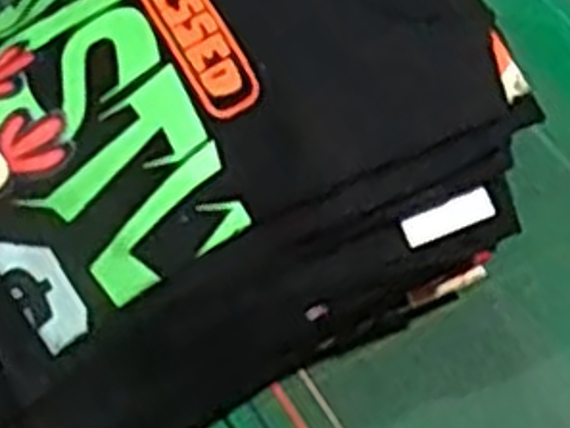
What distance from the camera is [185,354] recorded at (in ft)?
1.955

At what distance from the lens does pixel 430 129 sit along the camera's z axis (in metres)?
0.582

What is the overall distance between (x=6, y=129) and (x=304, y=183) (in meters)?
0.140

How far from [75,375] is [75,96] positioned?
12.9 centimetres

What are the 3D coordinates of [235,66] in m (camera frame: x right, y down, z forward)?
(-0.023, -0.070, 0.574)

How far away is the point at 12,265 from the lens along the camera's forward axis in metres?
0.576

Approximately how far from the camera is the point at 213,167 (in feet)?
1.853

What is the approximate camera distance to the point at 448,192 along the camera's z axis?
60.2cm

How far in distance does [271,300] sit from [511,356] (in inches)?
6.41

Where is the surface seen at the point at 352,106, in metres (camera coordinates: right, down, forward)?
(0.033, -0.052, 0.590)

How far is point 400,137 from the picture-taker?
58.1 centimetres

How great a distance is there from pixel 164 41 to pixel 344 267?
5.52 inches

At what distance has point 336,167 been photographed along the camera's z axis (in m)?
0.578

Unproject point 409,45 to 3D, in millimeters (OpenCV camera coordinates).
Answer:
(62, -84, 602)

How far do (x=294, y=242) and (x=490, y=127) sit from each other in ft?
0.361

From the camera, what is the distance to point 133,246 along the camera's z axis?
56.4cm

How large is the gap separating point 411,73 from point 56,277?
19.3cm

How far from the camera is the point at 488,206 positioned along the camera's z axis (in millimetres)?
613
